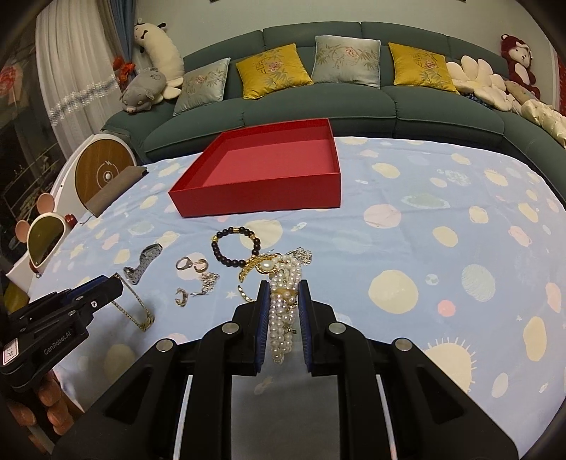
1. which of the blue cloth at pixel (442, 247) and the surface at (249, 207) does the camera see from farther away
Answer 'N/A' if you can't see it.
the surface at (249, 207)
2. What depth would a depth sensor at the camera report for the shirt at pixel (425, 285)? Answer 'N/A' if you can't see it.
N/A
